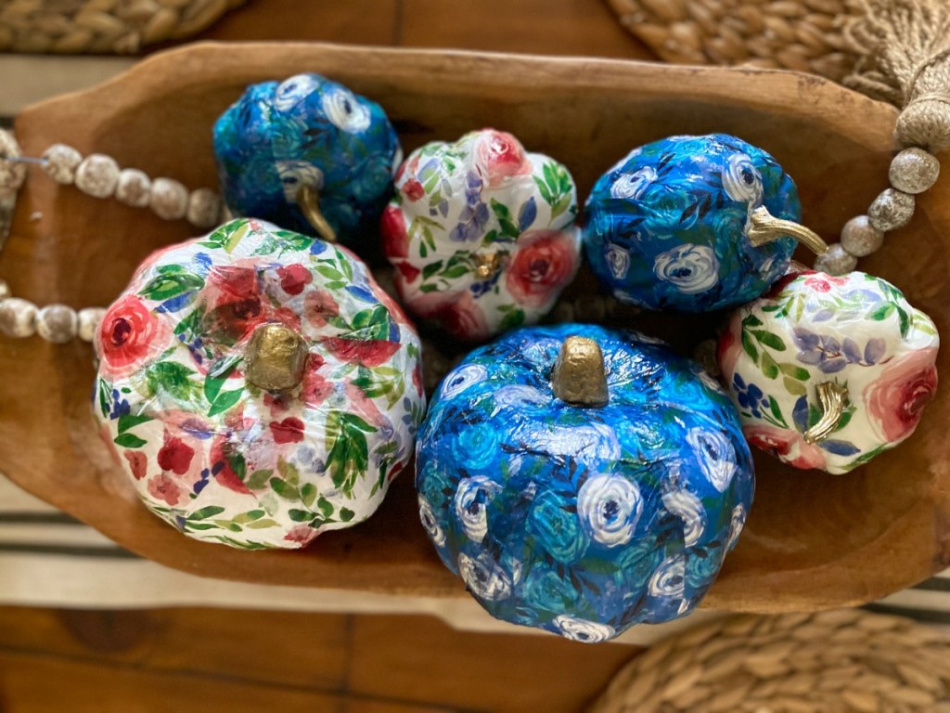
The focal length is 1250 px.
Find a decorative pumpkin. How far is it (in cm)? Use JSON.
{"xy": [582, 478], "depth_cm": 44.2}
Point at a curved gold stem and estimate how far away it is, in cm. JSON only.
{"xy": [781, 229], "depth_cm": 46.4}
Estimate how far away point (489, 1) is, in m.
0.660
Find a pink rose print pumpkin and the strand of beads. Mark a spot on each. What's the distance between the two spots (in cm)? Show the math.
Pink rose print pumpkin: at (259, 387), depth: about 47.1 cm
Strand of beads: at (131, 186), depth: about 56.0 cm
Gap across the image: about 11.4 cm
Depth gap = 56.0 - 47.1 = 8.9 cm
Straight-line distance = sqrt(gap across the image^2 + depth gap^2) = sqrt(11.4^2 + 8.9^2) = 14.5 cm
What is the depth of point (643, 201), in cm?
48.3
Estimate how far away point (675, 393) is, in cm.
47.9
